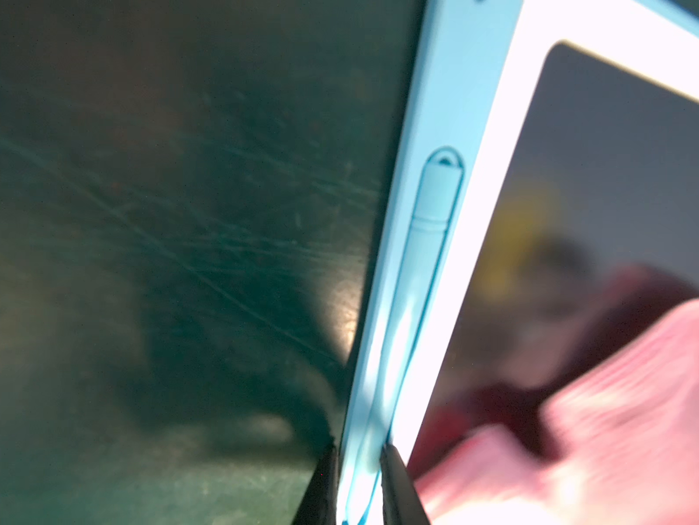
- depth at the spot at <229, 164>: 0.054 meters
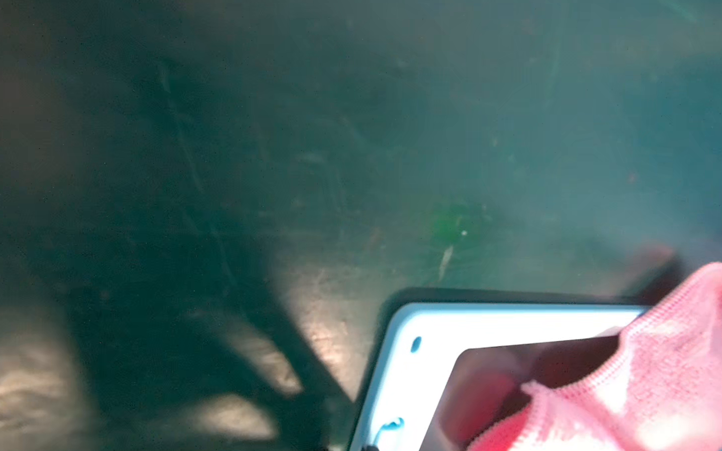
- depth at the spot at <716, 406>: 0.153 meters
